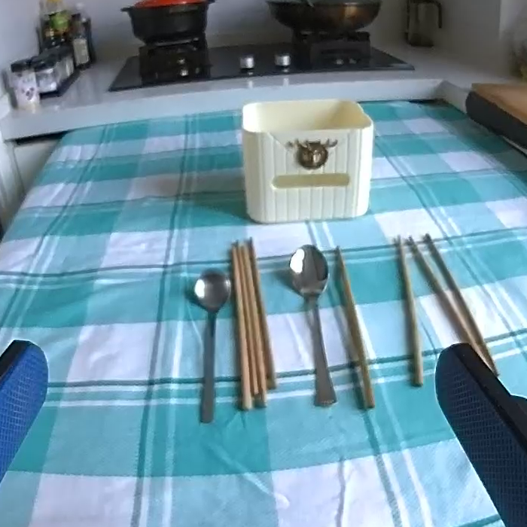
Operator: need distance the red-lidded pot near (x=173, y=16) to the chopstick near (x=407, y=284)
(a) 92.0 centimeters
(b) 326.1 centimeters
(c) 173.2 centimeters
(d) 48.8 centimeters
Robot: (a)
Operator: How wide is the cream ribbed utensil box from the gripper's point of view?
(a) 31.3 centimeters
(b) 15.9 centimeters
Robot: (b)
Operator: Give me the range from the camera to the cream ribbed utensil box.
(a) 36.9 centimeters
(b) 54.9 centimeters
(c) 81.8 centimeters
Robot: (b)
